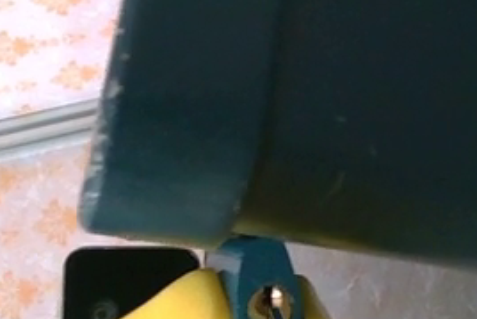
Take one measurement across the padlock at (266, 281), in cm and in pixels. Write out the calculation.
Real size ≈ 1.2 cm
Endpoints: (227, 295), (293, 273)
Size in the image = √((293 − 227)² + (295 − 273)²) = 70 px
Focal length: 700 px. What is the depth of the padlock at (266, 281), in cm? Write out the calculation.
Distance from the camera = focal length × real size / size in the image = 700 × 1.2 / 70 = 12.0 cm
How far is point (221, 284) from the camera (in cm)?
12.8
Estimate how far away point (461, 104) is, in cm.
7.8
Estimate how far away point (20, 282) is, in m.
0.761
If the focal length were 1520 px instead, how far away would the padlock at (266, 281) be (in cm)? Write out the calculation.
Distance from the camera = focal length × real size / size in the image = 1520 × 1.2 / 70 = 26.1 cm
